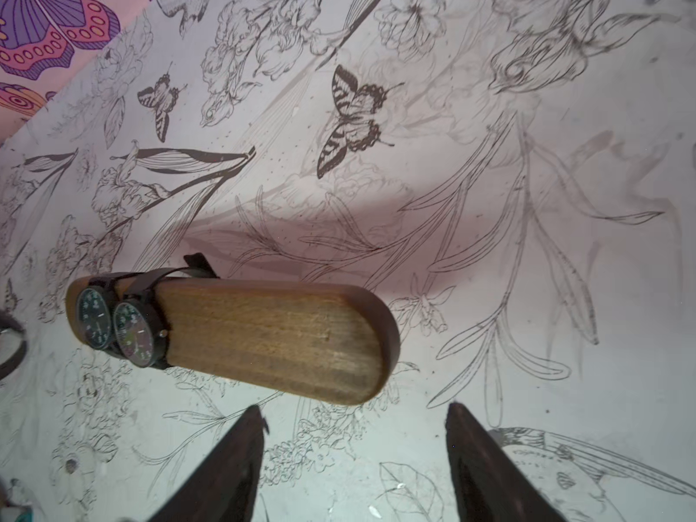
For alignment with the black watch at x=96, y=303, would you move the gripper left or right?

left

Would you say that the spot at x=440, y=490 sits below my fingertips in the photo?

yes

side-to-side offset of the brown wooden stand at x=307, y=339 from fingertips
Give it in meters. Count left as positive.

0.022

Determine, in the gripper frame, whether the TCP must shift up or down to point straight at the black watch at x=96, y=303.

down

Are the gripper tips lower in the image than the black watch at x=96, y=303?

yes

